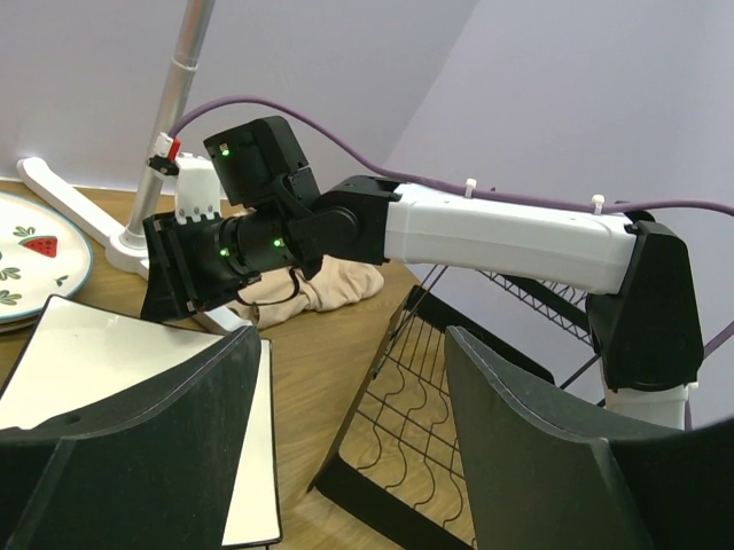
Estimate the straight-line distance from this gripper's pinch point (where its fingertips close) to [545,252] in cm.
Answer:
23.2

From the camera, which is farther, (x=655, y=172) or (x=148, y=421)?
(x=655, y=172)

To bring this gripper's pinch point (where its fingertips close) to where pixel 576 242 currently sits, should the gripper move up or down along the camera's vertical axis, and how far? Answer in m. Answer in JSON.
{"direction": "up", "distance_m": 0.046}

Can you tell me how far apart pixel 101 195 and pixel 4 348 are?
306 millimetres

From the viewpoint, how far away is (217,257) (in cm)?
40.5

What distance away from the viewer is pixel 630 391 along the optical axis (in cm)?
34.4

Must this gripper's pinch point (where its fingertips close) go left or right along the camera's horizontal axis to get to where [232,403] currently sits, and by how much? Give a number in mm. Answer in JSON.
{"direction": "left", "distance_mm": 31}

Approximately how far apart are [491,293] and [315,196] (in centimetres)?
58.1

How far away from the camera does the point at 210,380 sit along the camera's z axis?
105 mm

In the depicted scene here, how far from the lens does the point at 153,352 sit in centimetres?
42.1

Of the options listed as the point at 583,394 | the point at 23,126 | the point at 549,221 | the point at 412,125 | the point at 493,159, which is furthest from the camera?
the point at 412,125

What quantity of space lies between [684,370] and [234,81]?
664 mm

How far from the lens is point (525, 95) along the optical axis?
2.686 ft

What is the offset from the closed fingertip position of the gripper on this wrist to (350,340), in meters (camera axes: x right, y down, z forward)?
(-0.022, 0.070, 0.510)

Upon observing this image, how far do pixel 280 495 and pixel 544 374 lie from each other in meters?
0.498

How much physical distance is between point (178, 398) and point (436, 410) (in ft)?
1.790

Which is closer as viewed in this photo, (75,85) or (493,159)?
(75,85)

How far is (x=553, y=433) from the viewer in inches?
2.49

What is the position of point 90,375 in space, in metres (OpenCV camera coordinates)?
(-0.236, 0.080, 0.375)

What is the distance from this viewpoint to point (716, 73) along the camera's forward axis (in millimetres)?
650

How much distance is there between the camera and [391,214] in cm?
34.2

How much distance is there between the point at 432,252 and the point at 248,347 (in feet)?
0.767

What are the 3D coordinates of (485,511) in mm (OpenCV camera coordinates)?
(26, 52, 100)

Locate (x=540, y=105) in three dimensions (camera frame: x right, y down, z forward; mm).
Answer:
(308, -315, 804)

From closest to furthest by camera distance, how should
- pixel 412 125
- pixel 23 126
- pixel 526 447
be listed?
1. pixel 526 447
2. pixel 23 126
3. pixel 412 125

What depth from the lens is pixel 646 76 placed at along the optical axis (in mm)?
700

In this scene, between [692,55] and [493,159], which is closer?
[692,55]
